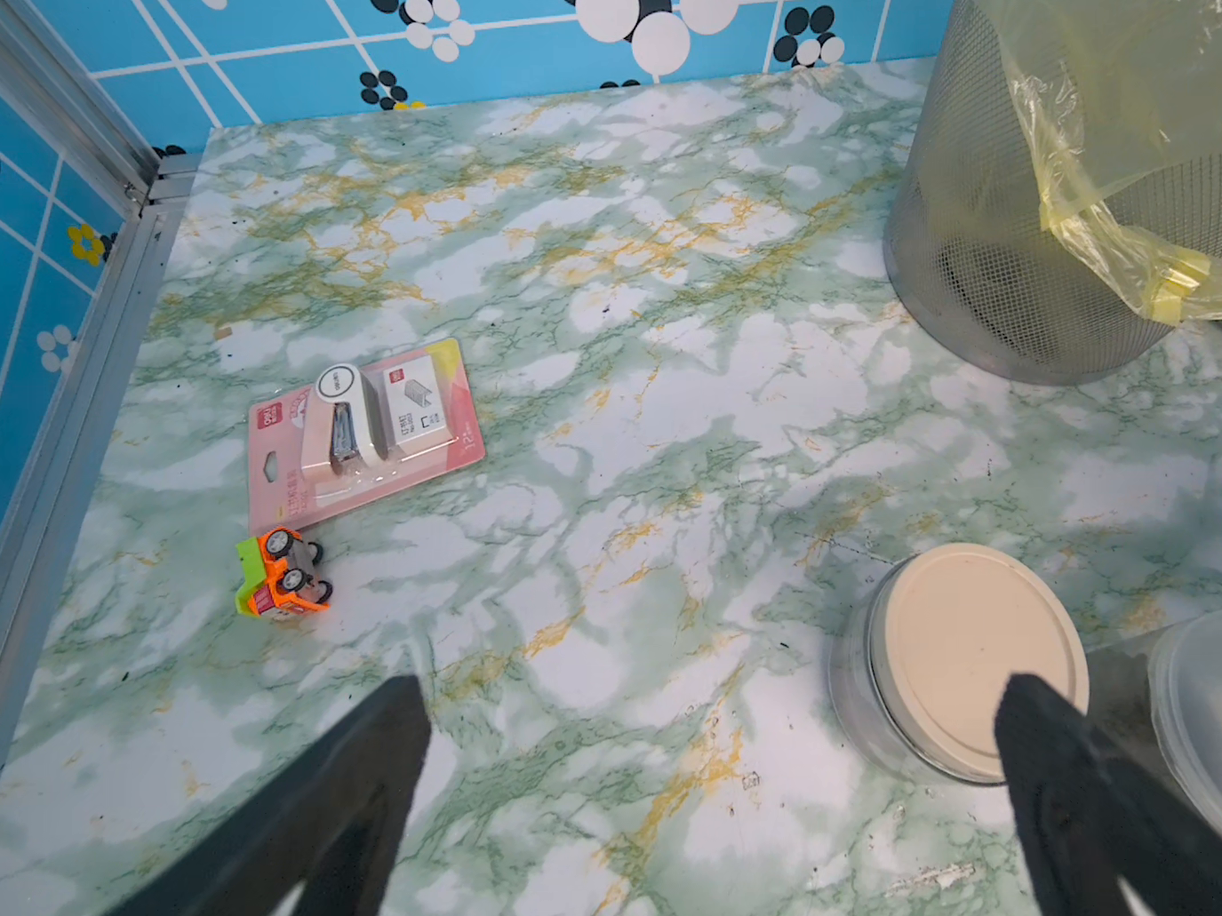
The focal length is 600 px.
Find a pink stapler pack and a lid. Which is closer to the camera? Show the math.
Pink stapler pack: pixel (379, 429), depth ≈ 37.9 cm
Lid: pixel (970, 621), depth ≈ 24.7 cm
Comparison: 24.7 < 37.9
Closer to the camera: lid
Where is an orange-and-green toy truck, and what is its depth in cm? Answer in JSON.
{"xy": [283, 588], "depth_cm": 32.6}
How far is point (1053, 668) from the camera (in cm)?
23.9
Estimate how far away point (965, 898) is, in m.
0.28
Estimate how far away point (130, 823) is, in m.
0.29
